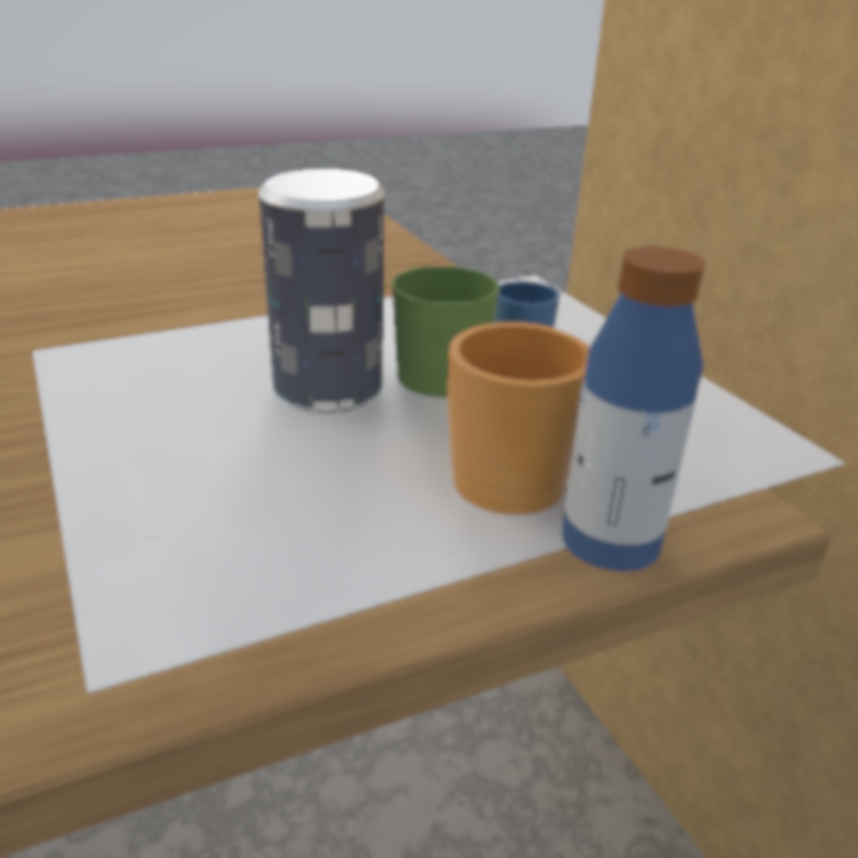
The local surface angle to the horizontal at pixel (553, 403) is 89 degrees.
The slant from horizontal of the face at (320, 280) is 90 degrees.
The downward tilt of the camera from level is 31 degrees.
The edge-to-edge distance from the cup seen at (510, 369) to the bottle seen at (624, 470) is 6 millimetres.
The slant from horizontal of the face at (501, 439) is 87 degrees.
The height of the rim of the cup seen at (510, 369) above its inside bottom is 68 millimetres.
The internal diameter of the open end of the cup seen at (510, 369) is 58 millimetres.
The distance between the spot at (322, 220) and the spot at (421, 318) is 84 millimetres.
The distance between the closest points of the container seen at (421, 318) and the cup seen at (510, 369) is 54 millimetres.
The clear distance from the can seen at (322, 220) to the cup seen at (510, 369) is 71 millimetres.
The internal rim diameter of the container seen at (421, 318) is 60 millimetres.
